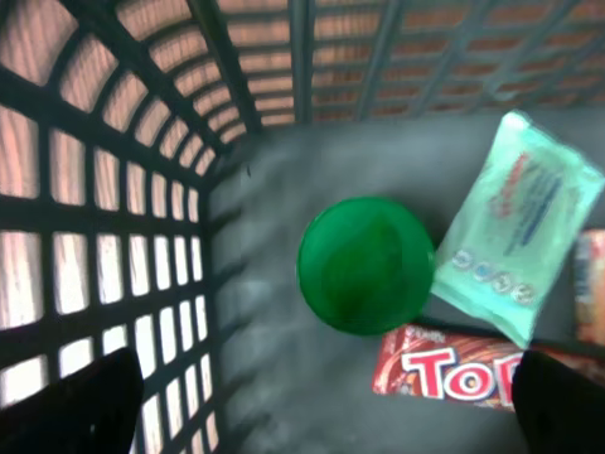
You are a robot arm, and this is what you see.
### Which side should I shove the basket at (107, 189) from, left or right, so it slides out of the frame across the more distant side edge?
Left.

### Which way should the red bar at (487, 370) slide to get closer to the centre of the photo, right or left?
Left.

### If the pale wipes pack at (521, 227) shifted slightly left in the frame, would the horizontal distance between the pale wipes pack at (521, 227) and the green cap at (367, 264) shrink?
Yes.

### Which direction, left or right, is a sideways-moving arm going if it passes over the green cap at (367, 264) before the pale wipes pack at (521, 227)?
Right.

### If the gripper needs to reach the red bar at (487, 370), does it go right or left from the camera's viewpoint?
Right.

